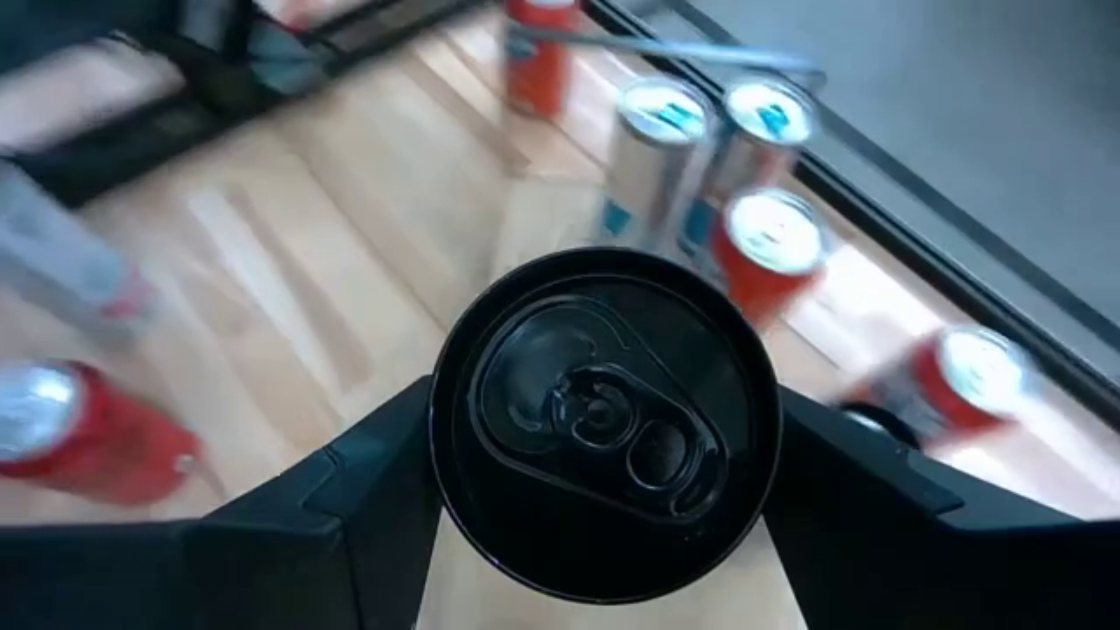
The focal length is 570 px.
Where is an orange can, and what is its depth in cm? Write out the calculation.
Location: (767, 235)
Opposite edges: (725, 207), (804, 289)
Size in the image = sqrt((804 - 725)^2 + (289 - 207)^2) = 114 px
True size ≈ 6.1 cm
Distance from the camera = focal length * true size / size in the image = 570 * 6.1 / 114 = 30.5 cm
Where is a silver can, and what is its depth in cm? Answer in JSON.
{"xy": [767, 105], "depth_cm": 33.4}
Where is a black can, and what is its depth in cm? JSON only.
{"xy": [604, 408], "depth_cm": 8.9}
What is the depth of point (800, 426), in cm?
8.4
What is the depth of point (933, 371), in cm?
33.2
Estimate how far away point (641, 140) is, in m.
0.33
